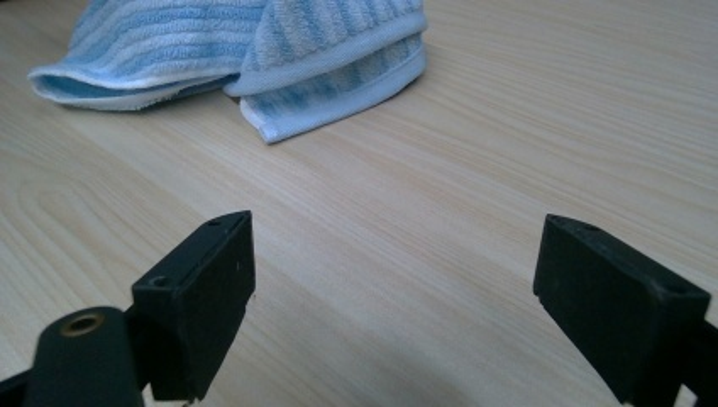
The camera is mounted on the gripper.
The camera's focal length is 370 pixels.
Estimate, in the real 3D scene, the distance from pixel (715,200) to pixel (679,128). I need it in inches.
I get 2.5 inches.
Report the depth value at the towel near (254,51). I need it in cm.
That's 19.0 centimetres.
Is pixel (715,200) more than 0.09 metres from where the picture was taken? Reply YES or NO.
YES
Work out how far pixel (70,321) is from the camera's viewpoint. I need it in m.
About 0.061 metres.
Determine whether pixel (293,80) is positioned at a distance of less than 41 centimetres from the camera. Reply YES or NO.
YES
